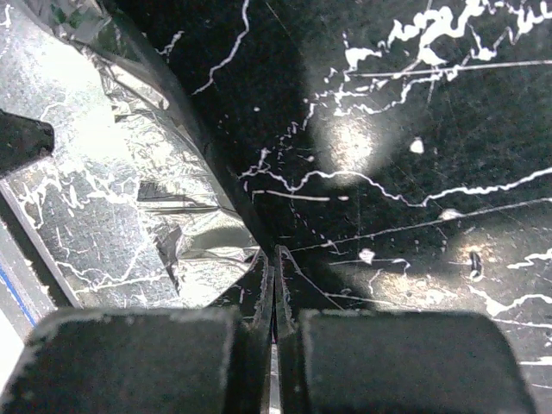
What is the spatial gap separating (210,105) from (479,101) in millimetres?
103

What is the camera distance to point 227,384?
0.117 feet

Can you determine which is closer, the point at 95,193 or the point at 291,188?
the point at 291,188

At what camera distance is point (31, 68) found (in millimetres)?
194

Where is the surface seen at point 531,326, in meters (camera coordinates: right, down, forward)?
(0.091, 0.042, 0.120)

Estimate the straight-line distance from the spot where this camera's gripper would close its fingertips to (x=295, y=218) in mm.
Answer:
18

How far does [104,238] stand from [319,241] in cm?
15.7

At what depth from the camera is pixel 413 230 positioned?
0.127 meters

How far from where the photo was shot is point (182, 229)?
182 millimetres

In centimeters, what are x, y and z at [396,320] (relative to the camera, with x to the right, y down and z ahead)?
(1.2, 1.1, 3.4)

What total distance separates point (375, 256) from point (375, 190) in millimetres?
29

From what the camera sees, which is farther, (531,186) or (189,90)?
(189,90)

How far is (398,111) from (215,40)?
0.255ft

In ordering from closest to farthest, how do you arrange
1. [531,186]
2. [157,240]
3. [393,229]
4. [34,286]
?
[531,186] < [393,229] < [157,240] < [34,286]

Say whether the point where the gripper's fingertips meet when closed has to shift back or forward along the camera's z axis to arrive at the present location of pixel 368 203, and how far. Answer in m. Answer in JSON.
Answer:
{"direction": "back", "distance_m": 0.018}

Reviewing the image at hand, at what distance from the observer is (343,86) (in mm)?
119

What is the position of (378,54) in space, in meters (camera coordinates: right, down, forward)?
(0.032, -0.051, 0.110)

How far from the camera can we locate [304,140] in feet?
0.438

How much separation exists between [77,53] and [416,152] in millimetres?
173

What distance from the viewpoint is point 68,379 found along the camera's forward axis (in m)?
0.030

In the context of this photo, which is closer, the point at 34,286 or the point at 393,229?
the point at 393,229

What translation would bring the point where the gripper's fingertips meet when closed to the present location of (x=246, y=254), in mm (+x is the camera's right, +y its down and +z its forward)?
(-15, 2, 17)

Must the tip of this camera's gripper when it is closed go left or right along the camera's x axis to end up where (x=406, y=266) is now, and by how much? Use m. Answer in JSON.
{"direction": "right", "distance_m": 0.052}

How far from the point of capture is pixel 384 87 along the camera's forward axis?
0.371 feet

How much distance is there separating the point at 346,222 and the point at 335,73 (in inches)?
2.25

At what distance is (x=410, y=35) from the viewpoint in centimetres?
10.4

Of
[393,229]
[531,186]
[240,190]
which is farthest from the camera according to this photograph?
[240,190]
